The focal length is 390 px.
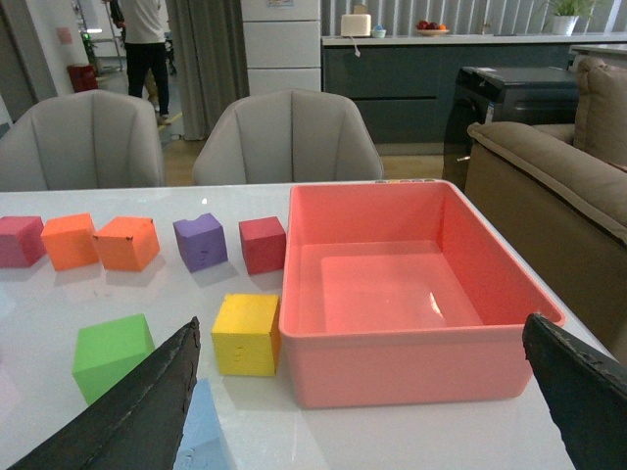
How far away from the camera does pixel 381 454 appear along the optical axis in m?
0.339

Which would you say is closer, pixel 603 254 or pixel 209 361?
pixel 209 361

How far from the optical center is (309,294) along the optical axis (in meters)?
0.528

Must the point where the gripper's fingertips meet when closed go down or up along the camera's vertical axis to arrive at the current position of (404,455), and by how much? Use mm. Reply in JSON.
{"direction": "down", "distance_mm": 166}

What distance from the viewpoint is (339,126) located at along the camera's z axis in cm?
101.3

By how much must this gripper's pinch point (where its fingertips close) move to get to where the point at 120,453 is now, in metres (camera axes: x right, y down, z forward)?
(-0.041, 0.015, -0.033)

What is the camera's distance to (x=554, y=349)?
3.39 inches

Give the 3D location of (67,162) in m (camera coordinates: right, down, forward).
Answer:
(-0.655, -0.206, 1.025)

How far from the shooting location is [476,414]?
0.367 meters

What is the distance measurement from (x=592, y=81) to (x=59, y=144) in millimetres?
1795

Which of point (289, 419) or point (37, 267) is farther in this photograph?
point (37, 267)

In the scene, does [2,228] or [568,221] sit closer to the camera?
[2,228]

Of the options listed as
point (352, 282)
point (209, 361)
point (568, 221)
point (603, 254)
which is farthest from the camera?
point (568, 221)

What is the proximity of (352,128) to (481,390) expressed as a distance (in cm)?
76.8

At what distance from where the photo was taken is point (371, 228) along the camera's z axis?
62.3 centimetres

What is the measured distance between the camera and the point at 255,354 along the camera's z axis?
389 millimetres

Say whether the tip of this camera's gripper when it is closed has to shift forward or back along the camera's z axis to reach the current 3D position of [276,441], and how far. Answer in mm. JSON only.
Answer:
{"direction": "forward", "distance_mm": 250}

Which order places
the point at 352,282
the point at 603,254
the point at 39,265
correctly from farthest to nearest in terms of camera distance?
the point at 603,254
the point at 39,265
the point at 352,282

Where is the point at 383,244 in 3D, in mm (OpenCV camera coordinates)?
(112, 7, 631)

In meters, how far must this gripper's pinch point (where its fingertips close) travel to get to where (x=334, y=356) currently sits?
0.238

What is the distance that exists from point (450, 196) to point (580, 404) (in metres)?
0.532

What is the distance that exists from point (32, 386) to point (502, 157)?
60.79 inches

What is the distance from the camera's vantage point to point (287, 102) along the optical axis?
1045mm

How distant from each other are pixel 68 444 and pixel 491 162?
5.641 ft

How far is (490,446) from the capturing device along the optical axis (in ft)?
1.121

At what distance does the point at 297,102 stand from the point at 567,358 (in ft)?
3.415

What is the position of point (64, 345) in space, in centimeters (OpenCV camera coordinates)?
(-29.5, 12.4, 45.5)
